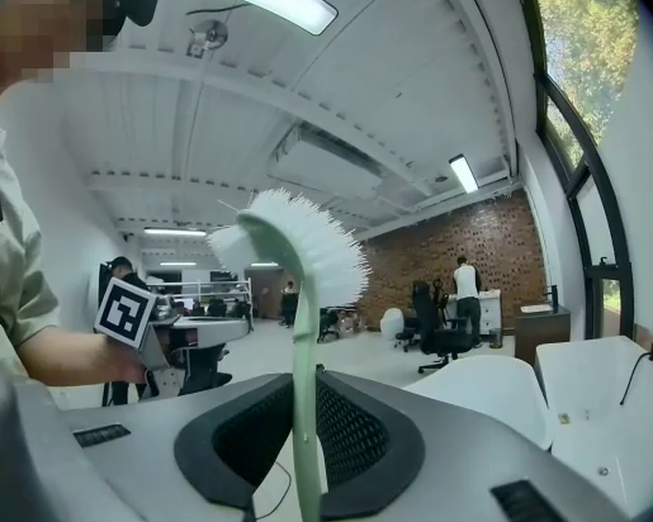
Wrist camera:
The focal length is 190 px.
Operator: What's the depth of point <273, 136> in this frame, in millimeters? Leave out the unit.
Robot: 2353
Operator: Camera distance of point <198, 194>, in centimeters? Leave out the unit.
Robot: 305.5
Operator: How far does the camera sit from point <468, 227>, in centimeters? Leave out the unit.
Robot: 390.5
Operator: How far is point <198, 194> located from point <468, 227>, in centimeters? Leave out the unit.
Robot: 570.1
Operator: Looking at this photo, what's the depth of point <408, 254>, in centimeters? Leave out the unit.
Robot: 496.3
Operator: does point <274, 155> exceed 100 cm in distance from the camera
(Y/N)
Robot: Y
